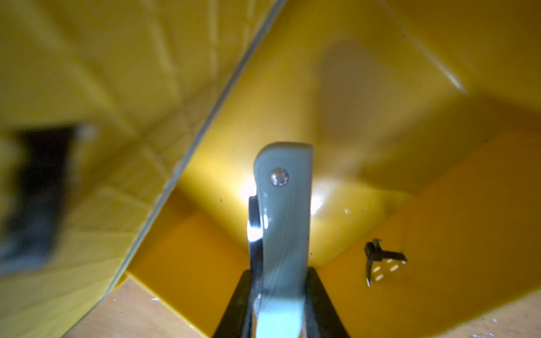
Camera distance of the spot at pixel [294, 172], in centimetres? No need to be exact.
Estimated at 7 cm.
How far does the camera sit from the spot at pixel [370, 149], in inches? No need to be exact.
Around 5 in.
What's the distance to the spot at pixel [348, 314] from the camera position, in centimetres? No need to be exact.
I'd say 11 cm.
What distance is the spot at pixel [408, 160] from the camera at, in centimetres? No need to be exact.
The depth is 12 cm.
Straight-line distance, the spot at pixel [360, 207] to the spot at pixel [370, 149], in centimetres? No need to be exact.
Somewhere around 4 cm.
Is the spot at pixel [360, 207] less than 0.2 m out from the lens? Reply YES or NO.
YES.
